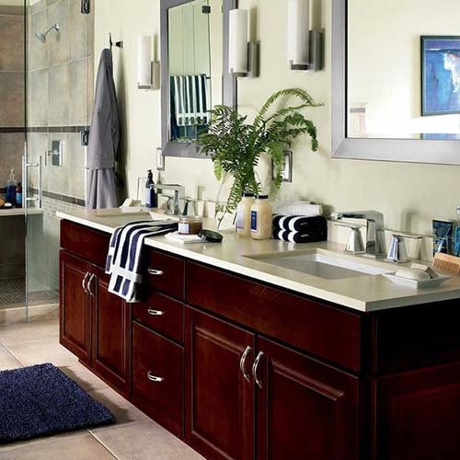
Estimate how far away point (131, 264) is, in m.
3.297
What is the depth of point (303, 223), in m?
3.066
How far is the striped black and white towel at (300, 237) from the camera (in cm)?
306.6
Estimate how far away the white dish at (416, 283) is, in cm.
224.6
